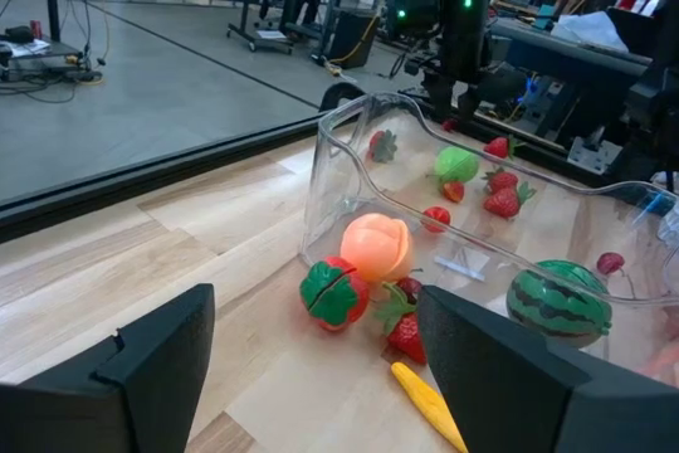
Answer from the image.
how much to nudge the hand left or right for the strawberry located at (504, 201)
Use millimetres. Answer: 232 right
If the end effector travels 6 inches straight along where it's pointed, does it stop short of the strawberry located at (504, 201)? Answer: yes
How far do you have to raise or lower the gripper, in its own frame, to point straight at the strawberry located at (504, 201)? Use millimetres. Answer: 64 down
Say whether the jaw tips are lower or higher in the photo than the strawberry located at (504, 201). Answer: lower
